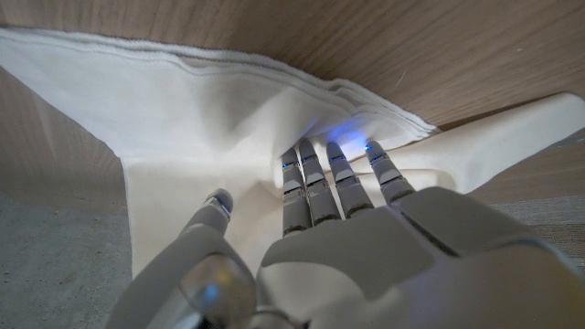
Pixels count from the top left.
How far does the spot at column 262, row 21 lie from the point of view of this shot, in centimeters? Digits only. 10.1
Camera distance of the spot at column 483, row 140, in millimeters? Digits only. 165
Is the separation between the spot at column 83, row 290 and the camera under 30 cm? No
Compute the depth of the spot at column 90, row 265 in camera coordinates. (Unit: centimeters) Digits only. 62.7
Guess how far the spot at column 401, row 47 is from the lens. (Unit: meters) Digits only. 0.110
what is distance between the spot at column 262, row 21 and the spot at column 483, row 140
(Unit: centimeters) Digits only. 18.8
